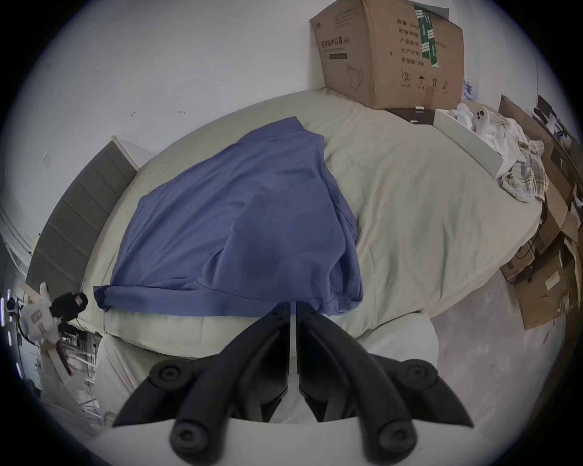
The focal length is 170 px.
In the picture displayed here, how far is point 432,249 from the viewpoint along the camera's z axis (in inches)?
7.14

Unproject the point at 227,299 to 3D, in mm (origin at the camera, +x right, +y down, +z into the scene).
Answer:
(-81, 83, 197)

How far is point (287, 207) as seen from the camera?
25.5 cm

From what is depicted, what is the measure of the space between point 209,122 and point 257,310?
117.1cm

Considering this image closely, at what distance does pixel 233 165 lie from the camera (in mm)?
380

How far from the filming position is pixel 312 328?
7.6 cm

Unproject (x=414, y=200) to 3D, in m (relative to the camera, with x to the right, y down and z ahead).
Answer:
(0.198, -0.054, 0.230)

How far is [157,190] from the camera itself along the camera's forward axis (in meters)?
0.481

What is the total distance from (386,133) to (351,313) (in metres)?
0.440

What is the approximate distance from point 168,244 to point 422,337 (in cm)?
42.9

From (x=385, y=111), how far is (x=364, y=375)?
2.303 ft

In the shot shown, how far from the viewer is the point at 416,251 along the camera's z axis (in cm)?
18.7

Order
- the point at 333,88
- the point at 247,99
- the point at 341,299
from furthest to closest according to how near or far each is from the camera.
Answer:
the point at 247,99 > the point at 333,88 > the point at 341,299

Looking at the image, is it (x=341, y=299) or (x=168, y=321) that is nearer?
(x=341, y=299)

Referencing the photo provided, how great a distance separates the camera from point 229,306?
0.636ft

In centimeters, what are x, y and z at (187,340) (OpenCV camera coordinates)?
(-15.3, 15.8, 19.2)

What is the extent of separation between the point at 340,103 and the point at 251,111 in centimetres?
46.1

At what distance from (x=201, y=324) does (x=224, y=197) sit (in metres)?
0.235

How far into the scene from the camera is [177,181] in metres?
0.440

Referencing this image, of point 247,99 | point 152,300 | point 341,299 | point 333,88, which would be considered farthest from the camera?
point 247,99

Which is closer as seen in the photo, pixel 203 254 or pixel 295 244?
pixel 295 244

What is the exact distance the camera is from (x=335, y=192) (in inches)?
10.01

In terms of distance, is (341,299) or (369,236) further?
(369,236)
